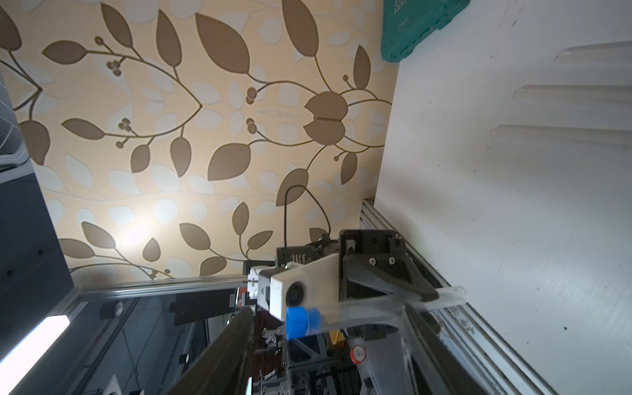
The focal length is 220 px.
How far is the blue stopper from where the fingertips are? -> 0.050 m
